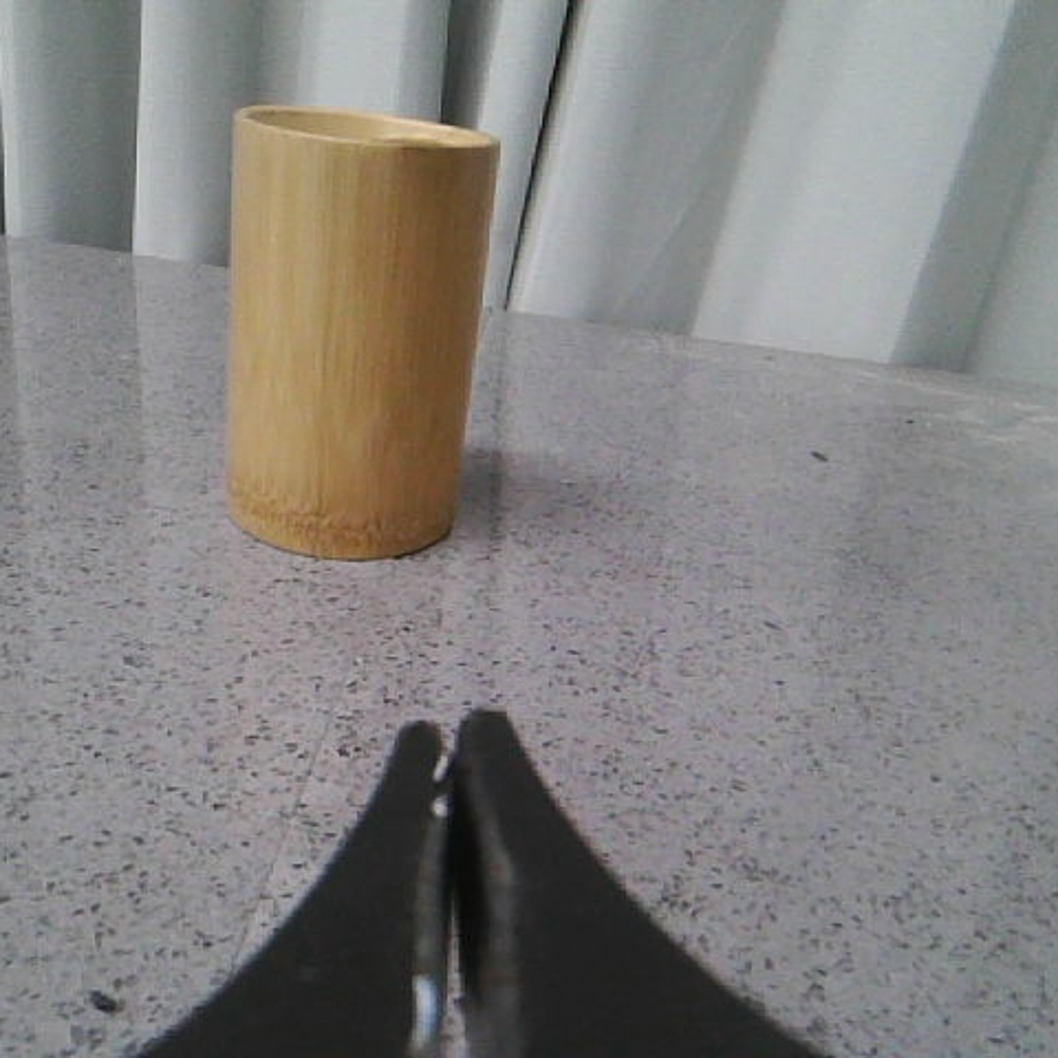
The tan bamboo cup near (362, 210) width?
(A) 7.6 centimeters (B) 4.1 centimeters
A
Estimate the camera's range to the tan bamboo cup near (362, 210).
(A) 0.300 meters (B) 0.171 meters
A
